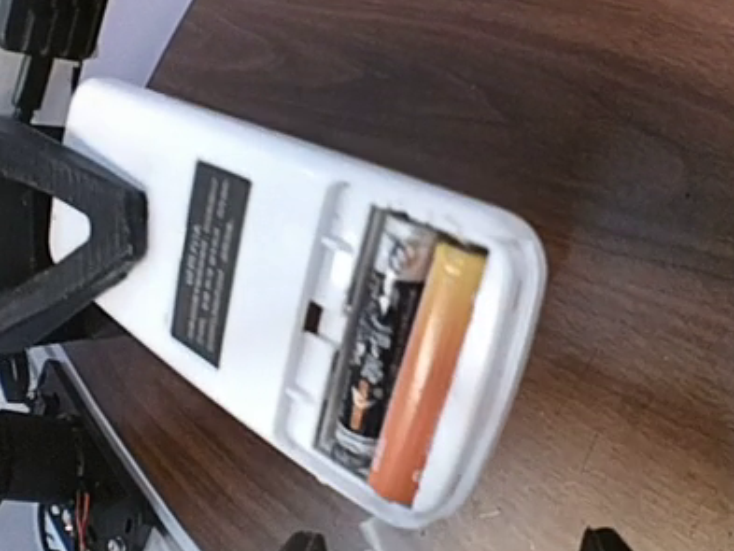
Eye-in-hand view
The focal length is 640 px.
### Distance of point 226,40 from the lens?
I'd say 43.4 centimetres.

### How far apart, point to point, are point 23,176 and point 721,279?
Straight line: 21.6 centimetres.

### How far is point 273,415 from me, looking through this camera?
I'd say 11.0 centimetres.

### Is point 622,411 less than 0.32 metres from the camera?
yes

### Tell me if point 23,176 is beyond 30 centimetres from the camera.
no

